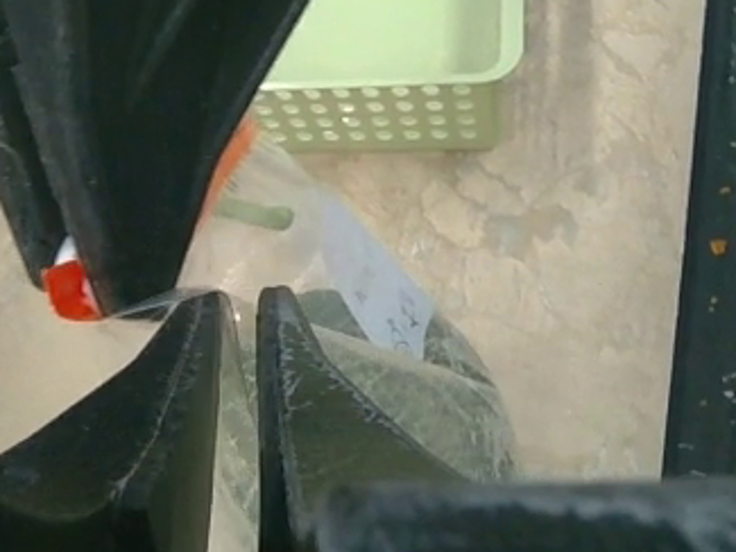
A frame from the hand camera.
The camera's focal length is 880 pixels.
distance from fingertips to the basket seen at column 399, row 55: 39.6 cm
